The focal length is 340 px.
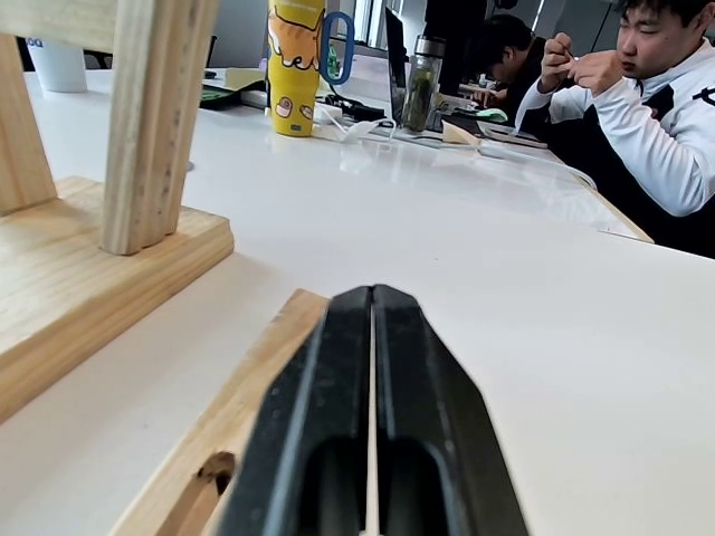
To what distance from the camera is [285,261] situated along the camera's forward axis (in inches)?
9.62

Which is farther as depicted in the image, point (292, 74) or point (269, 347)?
point (292, 74)

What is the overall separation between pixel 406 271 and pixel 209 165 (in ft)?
0.88

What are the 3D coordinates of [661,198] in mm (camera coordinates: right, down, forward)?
(648, -187, 737)

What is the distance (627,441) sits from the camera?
16.0cm

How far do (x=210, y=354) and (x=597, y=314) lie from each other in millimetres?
260

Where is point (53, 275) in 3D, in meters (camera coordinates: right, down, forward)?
(-0.143, -0.004, 0.156)

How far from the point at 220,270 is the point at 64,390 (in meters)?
0.10

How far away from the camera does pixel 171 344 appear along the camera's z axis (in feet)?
0.55

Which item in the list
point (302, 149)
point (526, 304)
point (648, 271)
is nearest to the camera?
point (526, 304)

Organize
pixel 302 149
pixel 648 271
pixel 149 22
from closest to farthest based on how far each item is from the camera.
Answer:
1. pixel 149 22
2. pixel 648 271
3. pixel 302 149

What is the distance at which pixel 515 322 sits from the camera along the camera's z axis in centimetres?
22.6

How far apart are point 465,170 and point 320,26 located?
0.31 meters

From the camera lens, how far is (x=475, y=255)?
0.30 m

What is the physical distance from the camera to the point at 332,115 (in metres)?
0.72

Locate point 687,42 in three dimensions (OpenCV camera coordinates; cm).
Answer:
(74.3, -55.5, 75.0)

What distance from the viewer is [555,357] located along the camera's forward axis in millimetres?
202

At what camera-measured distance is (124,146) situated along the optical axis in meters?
0.15

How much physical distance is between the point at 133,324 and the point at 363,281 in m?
0.14

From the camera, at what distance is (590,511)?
0.427 feet

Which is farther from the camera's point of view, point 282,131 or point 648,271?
point 282,131

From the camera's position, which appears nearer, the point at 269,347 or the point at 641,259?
the point at 269,347

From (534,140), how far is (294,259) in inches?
38.73
